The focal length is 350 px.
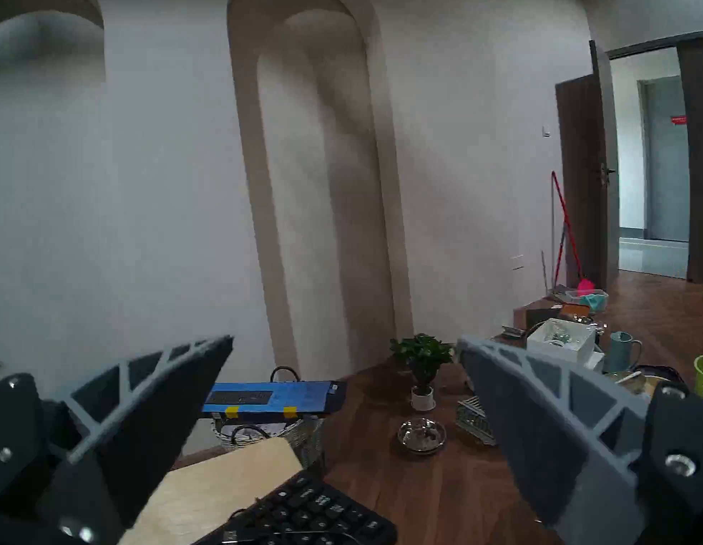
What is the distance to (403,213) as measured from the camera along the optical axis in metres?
1.83

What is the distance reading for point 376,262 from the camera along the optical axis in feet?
6.66

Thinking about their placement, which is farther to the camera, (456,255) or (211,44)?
(456,255)

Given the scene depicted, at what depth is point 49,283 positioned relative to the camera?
1281mm

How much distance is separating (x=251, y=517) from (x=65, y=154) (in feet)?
5.21

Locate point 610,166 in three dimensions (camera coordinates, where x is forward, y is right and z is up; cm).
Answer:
(269.8, 221.9, 87.0)

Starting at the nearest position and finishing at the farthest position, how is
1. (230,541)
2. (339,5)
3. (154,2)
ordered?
(230,541), (154,2), (339,5)

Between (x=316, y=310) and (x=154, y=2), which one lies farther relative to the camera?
(x=316, y=310)

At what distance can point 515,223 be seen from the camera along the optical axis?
8.276 feet

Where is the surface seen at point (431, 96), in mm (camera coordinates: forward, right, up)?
(1803, 442, 958)

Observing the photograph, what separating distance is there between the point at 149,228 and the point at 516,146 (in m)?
2.46

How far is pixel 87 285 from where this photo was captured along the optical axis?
135.5 cm

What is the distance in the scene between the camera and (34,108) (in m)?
1.14

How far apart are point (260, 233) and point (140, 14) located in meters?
1.06

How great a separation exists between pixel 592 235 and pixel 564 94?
4.156 feet

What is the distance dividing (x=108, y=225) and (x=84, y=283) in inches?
10.56

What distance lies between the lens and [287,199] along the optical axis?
1.72 metres

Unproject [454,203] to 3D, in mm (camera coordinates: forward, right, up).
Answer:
(1987, 600, 394)

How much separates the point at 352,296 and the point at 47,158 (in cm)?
159.2

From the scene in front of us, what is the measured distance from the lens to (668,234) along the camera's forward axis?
4.07 meters

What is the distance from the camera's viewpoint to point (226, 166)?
1384 millimetres

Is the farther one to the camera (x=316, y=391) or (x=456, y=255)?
(x=456, y=255)

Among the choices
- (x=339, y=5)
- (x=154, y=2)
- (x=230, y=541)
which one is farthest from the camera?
(x=339, y=5)
